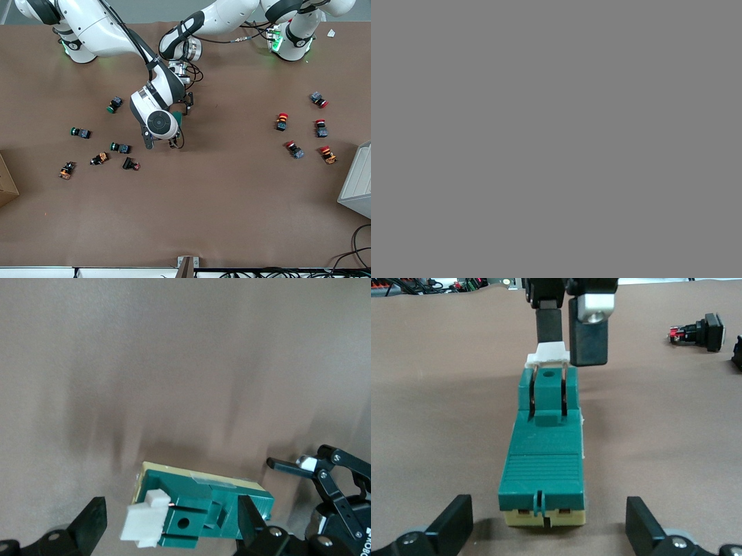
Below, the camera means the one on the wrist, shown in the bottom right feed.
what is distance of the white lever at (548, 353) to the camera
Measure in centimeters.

20.8 cm.

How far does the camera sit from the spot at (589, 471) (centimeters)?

18.1 cm.

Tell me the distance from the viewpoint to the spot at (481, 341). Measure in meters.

0.387 m.

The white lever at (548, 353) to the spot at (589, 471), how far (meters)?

0.095 m.

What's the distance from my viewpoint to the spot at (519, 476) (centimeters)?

14.1 cm.

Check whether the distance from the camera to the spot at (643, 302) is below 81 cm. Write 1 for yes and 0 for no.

1

